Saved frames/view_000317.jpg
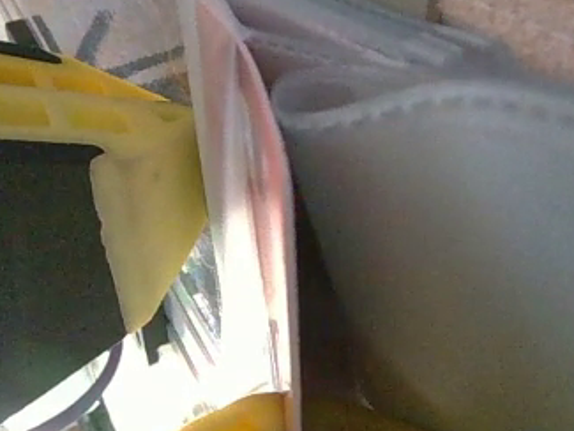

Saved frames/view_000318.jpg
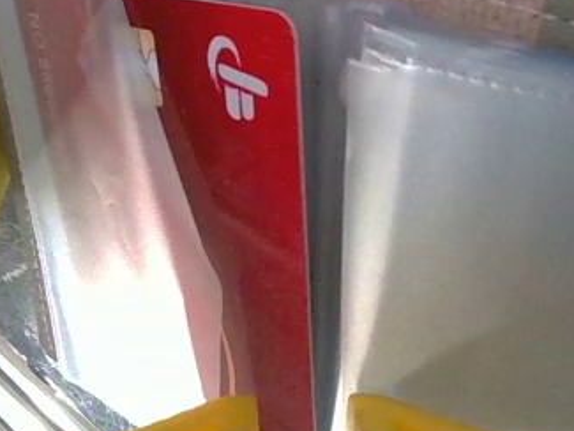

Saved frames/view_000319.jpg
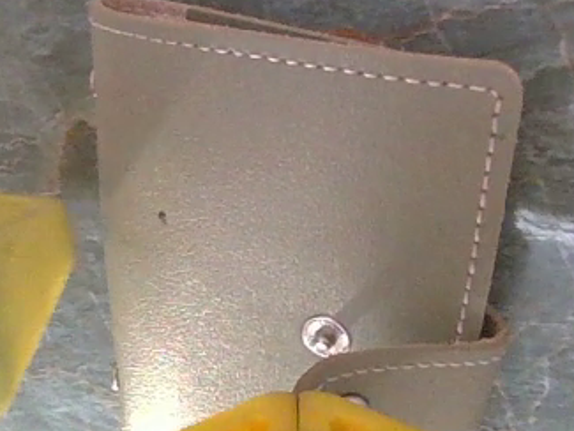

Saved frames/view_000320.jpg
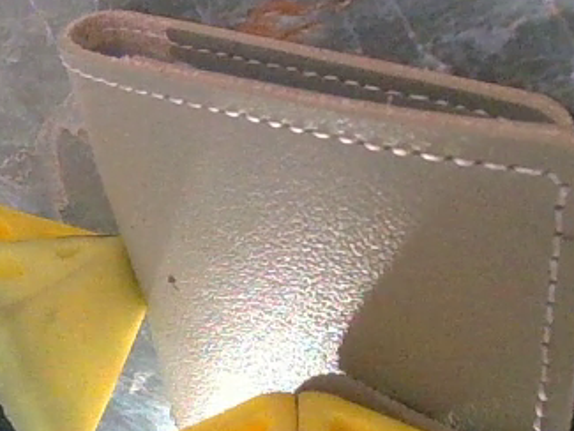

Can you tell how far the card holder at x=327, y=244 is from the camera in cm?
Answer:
Along the camera's viewing axis, the card holder at x=327, y=244 is 8.5 cm out.
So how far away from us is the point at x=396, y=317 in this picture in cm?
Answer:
The z-distance from the camera to the point at x=396, y=317 is 8.5 cm.
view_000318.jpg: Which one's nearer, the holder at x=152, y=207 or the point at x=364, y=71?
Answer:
Comparing the holder at x=152, y=207 and the point at x=364, y=71, the smaller distance from the camera belongs to the point at x=364, y=71.
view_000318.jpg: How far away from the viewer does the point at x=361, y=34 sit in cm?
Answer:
The point at x=361, y=34 has a depth from the camera of 8.2 cm.
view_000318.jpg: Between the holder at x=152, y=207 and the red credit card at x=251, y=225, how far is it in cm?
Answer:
distance from the red credit card at x=251, y=225 to the holder at x=152, y=207 is roughly 2.4 cm
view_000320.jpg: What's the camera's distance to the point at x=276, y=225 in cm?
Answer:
From the lens, the point at x=276, y=225 is about 8.9 cm away.
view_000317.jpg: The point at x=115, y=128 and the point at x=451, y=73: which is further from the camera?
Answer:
Of the point at x=115, y=128 and the point at x=451, y=73, the one farther from the camera is the point at x=115, y=128.
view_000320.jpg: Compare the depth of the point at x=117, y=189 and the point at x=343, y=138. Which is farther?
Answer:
Looking at the point at x=117, y=189 and the point at x=343, y=138, the one further back is the point at x=117, y=189.
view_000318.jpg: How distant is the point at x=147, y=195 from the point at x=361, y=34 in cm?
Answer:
The vector from the point at x=361, y=34 to the point at x=147, y=195 has a length of 5.1 cm.
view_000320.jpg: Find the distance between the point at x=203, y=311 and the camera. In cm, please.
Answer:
The camera sees the point at x=203, y=311 at a depth of 11.3 cm.
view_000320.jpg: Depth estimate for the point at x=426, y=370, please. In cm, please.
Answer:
The distance from the camera to the point at x=426, y=370 comes out to 8.6 cm.
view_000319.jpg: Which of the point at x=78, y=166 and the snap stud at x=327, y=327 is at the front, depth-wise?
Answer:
When the point at x=78, y=166 and the snap stud at x=327, y=327 are compared by distance to the camera, the closer is the snap stud at x=327, y=327.
